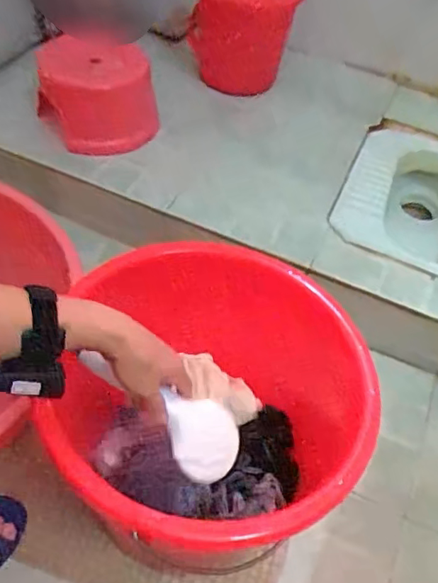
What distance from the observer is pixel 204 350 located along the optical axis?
0.779m

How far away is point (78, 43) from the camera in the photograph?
0.967m

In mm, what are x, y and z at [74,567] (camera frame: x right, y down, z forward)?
(-203, 388, 721)

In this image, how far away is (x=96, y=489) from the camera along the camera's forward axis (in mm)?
460

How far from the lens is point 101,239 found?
114.7 centimetres

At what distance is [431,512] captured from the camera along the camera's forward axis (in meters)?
0.806

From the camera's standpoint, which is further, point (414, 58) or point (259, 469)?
point (414, 58)

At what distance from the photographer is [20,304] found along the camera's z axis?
42.0cm

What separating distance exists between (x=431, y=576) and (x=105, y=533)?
0.474 m

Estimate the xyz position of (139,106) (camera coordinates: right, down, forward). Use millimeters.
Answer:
(-155, -357, 1043)

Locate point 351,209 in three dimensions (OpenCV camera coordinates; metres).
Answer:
(0.256, -0.158, 1.046)

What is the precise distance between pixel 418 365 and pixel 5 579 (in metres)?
0.762

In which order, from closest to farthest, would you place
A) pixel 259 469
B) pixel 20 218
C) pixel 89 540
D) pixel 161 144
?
pixel 259 469
pixel 89 540
pixel 20 218
pixel 161 144

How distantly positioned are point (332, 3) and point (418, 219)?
50.6 centimetres

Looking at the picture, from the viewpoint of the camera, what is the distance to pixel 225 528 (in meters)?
0.459

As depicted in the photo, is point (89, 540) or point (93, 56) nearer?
point (89, 540)

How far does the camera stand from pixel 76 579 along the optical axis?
2.340 feet

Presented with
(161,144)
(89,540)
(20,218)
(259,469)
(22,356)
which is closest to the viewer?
(22,356)

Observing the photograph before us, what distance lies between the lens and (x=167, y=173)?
116.0 centimetres

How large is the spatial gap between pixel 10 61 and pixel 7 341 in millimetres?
929

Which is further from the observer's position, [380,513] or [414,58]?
[414,58]

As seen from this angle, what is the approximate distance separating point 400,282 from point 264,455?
18.35 inches

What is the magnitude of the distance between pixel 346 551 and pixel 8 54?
113.5 centimetres
